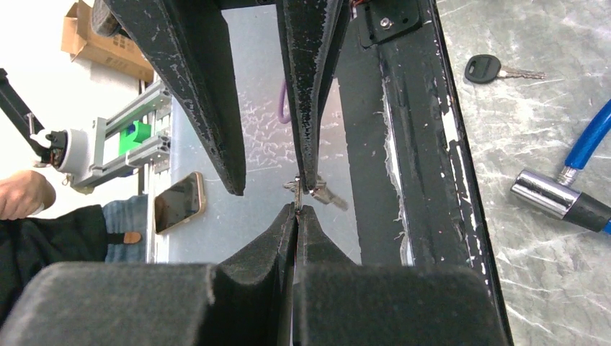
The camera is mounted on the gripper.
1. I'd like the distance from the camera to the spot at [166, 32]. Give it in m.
Roughly 0.083 metres.
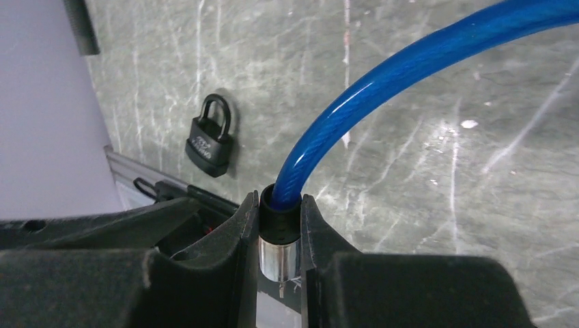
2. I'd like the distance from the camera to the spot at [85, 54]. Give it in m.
Roughly 0.454 metres.
